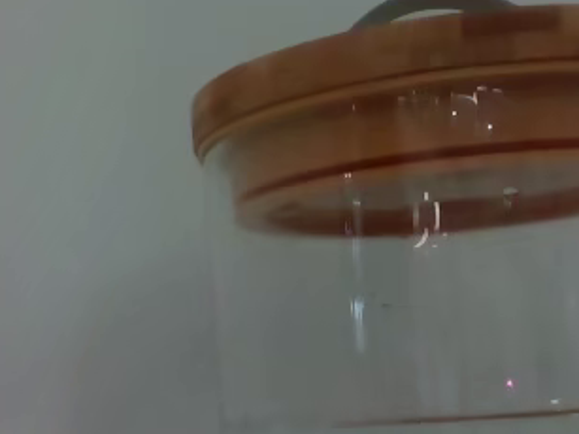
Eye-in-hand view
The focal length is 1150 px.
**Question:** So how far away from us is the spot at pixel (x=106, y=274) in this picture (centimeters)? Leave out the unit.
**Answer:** 41.1

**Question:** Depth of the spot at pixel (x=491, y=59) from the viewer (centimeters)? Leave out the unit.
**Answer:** 25.9

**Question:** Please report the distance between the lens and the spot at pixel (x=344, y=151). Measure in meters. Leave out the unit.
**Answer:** 0.274

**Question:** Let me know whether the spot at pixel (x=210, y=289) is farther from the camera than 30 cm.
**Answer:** yes

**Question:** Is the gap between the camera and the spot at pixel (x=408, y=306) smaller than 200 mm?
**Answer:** no

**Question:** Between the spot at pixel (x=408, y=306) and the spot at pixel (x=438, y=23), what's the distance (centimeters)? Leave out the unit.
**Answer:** 7.9

